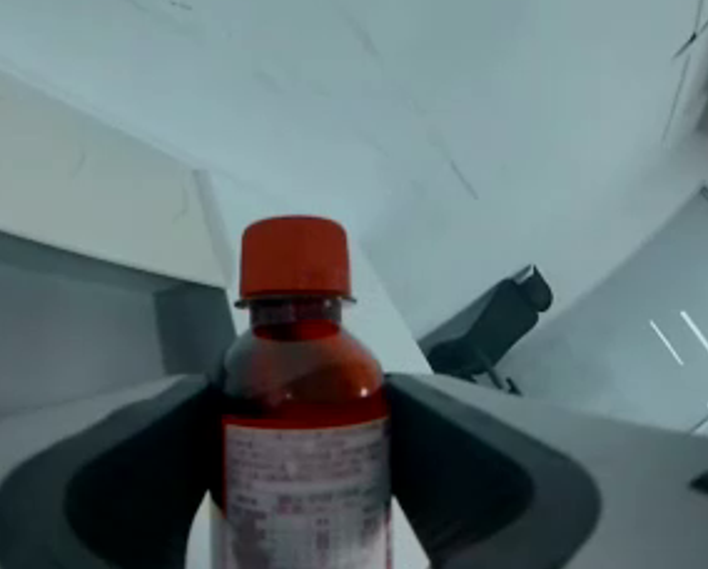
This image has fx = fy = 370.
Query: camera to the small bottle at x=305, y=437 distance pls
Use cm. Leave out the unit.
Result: 8.4
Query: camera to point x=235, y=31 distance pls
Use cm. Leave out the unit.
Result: 33.5
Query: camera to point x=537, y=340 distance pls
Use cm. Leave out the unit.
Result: 250.4
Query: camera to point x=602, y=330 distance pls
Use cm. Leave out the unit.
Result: 229.5
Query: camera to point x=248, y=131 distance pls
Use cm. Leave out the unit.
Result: 46.4
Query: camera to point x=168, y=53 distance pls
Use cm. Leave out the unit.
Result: 31.8
